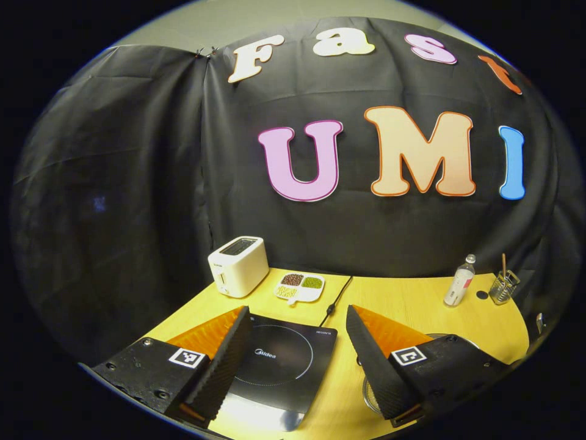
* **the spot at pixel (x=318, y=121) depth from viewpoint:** 551 millimeters
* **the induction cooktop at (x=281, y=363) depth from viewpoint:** 282 millimeters
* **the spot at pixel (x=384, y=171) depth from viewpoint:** 511 millimeters
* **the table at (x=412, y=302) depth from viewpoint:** 467 millimeters
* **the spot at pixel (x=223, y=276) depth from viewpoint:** 545 millimeters
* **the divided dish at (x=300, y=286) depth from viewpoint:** 615 millimeters
